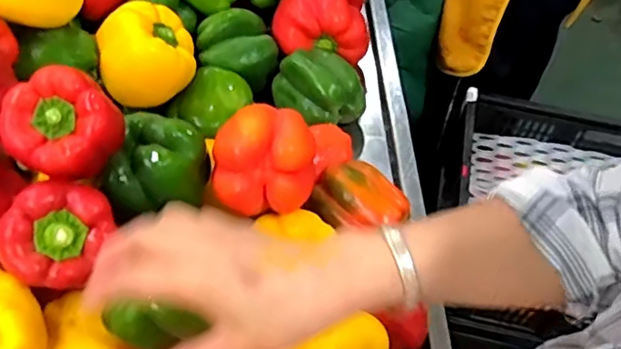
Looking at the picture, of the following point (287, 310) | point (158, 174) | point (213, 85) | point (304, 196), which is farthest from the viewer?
point (213, 85)

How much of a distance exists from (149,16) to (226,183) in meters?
0.209

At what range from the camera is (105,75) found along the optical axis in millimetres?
568

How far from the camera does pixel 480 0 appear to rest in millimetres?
1028

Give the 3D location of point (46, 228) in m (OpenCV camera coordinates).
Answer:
(-0.192, 0.039, 0.421)

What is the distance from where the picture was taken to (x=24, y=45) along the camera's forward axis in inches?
21.50

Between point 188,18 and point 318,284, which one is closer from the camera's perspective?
point 318,284

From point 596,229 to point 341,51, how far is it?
41.2cm

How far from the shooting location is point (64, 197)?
17.01 inches

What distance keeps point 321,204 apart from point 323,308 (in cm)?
26.0

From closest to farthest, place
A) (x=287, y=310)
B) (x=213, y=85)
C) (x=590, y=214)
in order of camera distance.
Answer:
1. (x=287, y=310)
2. (x=590, y=214)
3. (x=213, y=85)

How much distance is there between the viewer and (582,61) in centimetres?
201.6

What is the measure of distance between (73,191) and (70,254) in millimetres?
47

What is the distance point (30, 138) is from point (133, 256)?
0.506ft

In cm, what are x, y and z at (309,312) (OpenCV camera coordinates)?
(-0.1, 7.4, 31.0)

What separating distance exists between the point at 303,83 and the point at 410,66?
546mm

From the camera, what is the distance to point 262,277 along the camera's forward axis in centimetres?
31.2

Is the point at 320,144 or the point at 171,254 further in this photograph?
the point at 320,144

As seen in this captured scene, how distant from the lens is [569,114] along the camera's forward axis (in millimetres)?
1052

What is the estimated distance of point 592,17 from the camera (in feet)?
6.388

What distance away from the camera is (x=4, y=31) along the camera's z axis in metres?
0.513

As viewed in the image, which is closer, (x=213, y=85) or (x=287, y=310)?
(x=287, y=310)

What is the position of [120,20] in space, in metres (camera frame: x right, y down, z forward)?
(-0.186, -0.151, 0.568)
